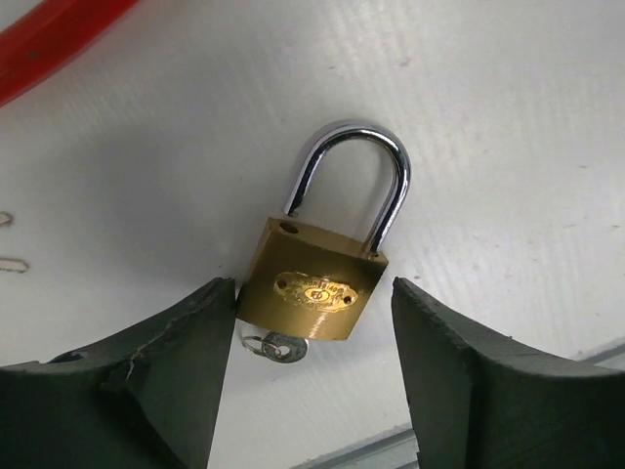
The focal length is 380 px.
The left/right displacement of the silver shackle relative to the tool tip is 1.0 centimeters to the right.
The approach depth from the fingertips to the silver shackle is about 2.9 centimeters.
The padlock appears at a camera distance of 13.4 centimeters.
